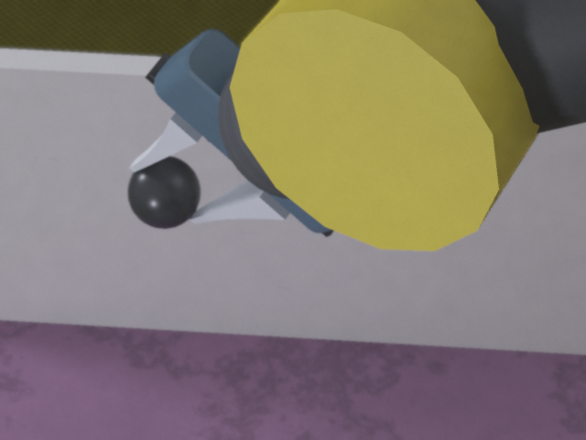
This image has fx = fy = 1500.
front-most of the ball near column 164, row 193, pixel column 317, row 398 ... the ball near column 164, row 193
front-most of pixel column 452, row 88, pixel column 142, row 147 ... pixel column 452, row 88
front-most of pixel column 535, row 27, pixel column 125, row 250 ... pixel column 535, row 27
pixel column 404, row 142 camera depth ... 20 in
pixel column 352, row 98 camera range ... 20 in
